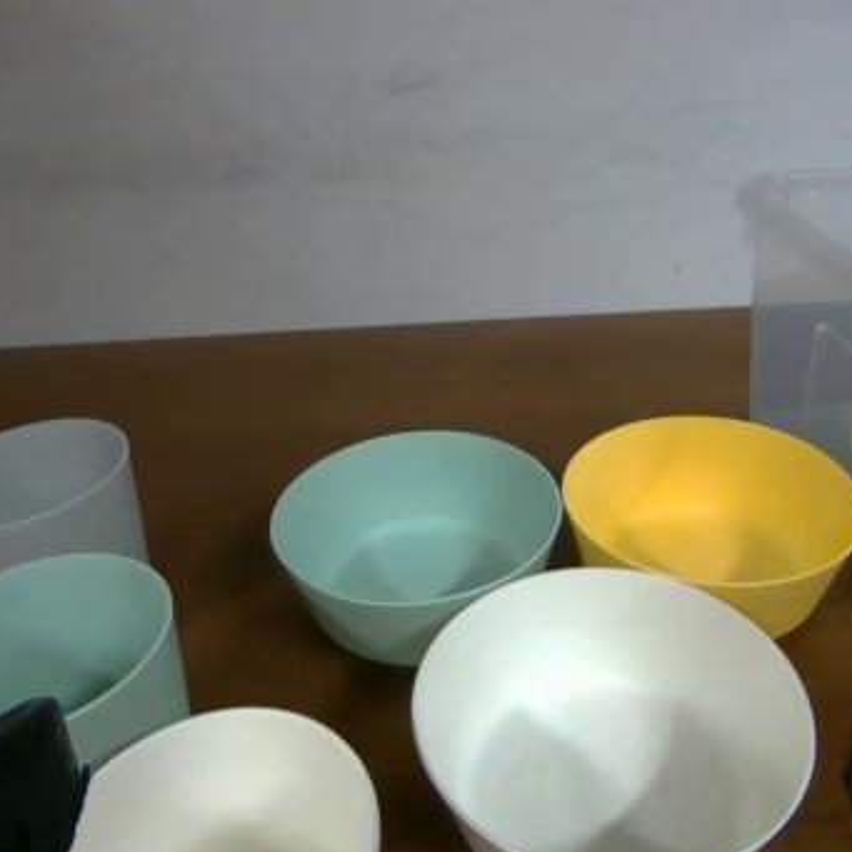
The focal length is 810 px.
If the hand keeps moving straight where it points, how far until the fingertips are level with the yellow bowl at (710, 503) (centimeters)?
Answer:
It's 26.9cm.
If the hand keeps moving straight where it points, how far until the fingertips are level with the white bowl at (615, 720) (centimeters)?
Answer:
It's 14.2cm.
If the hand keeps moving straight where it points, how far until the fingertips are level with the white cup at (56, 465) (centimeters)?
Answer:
It's 23.2cm.
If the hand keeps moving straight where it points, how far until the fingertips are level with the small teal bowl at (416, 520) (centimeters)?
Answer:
It's 26.8cm.
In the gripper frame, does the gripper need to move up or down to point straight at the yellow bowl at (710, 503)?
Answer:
Shift down.
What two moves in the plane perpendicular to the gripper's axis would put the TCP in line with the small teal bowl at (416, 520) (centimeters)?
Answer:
Shift 2.8cm to the left and 13.1cm down.
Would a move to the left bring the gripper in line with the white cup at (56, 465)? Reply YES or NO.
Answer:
YES.
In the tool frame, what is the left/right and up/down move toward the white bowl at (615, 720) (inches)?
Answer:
Shift 2.0in to the right and 5.4in down.
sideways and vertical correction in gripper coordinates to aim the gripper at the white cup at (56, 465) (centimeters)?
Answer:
The gripper should go 17.6cm to the left and 8.3cm down.
